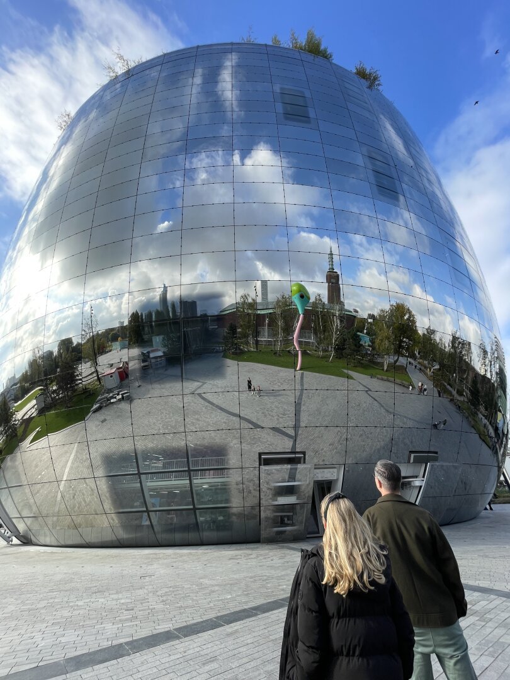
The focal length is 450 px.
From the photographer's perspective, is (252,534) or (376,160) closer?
(252,534)

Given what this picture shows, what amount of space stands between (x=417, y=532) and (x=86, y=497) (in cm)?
980

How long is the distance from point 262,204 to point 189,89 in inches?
208

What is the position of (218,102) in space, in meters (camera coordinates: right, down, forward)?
(-1.08, -7.07, 13.25)

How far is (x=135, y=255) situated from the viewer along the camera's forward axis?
1133 centimetres

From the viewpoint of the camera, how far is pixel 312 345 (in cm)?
1060

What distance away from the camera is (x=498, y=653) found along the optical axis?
4.49m

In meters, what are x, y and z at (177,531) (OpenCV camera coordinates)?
(-1.87, 4.61, 10.70)

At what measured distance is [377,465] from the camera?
352 centimetres

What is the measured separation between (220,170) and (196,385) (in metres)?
5.81

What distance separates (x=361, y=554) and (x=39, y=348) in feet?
37.7

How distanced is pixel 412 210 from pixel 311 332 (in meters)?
5.63

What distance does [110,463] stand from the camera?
10.7 m

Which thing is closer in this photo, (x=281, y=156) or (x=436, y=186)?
(x=281, y=156)

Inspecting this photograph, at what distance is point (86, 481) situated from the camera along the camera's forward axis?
10914 mm

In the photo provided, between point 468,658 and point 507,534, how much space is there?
11.8 metres

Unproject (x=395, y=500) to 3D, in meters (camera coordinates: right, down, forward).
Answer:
(1.06, 1.21, 3.35)

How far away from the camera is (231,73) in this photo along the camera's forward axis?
14109 mm

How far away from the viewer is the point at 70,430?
11.2m

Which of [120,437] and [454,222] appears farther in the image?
[454,222]

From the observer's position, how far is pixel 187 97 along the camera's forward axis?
13.5 m
